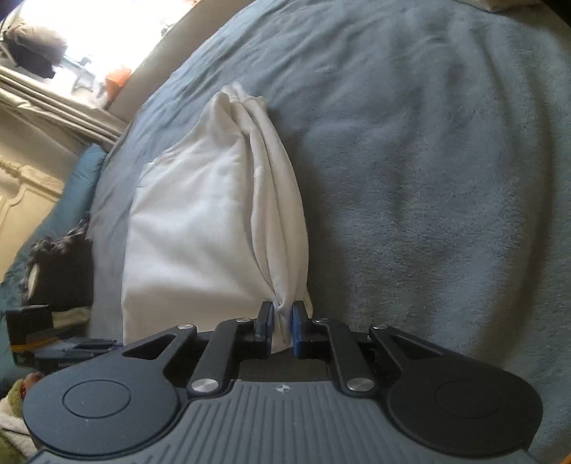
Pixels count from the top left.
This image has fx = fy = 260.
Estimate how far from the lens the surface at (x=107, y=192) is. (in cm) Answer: 73.0 centimetres
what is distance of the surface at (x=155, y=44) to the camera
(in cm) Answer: 119.0 centimetres
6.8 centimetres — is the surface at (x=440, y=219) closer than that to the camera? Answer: no
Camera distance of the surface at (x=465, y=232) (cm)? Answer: 12.4 centimetres
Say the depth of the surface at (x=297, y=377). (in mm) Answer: 145 millimetres
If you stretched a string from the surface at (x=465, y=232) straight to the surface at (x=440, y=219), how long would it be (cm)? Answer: 1.7 centimetres
